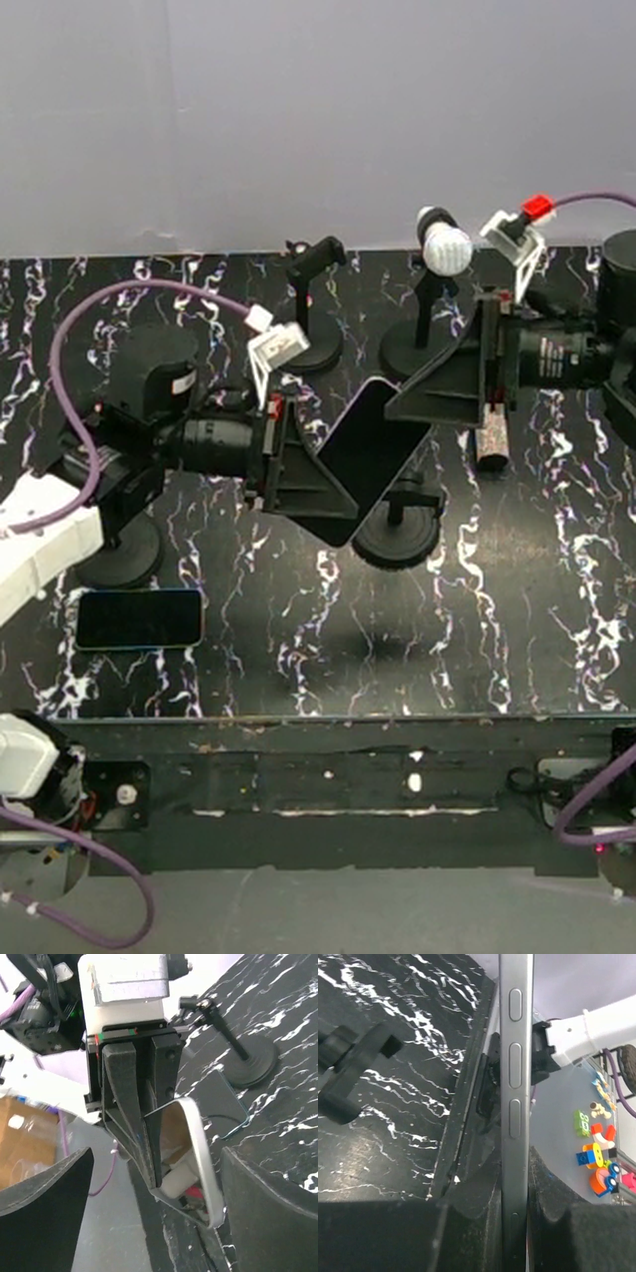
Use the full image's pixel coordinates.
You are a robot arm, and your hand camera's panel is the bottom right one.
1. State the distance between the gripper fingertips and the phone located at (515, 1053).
0.077 m.
